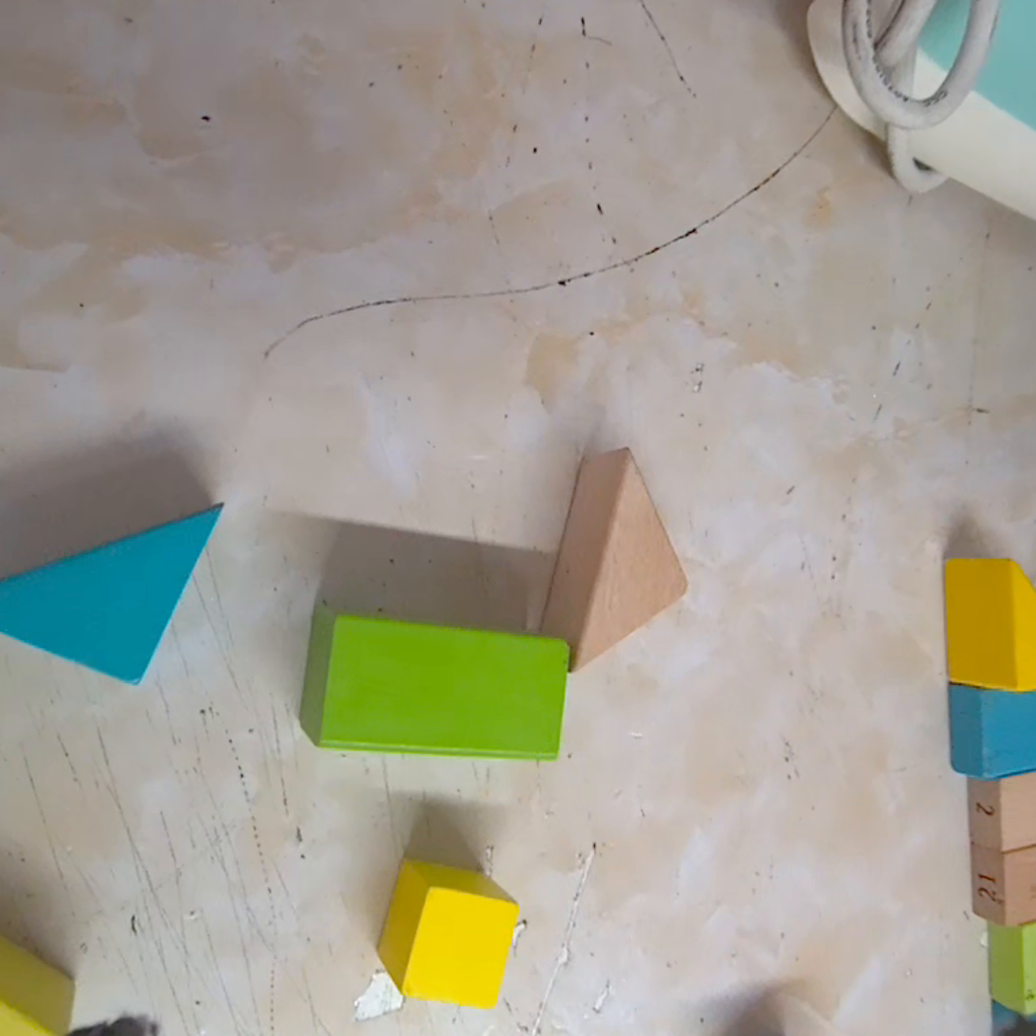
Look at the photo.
Input: If a printer prints this photo starting from its bottom edge, which of the green bar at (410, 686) or the yellow cube at (446, 941) gets printed first?
Output: the yellow cube
Input: If objects in the photo were listed from top to bottom, which of the green bar or the yellow cube at (446, 941) would come later?
Output: the yellow cube
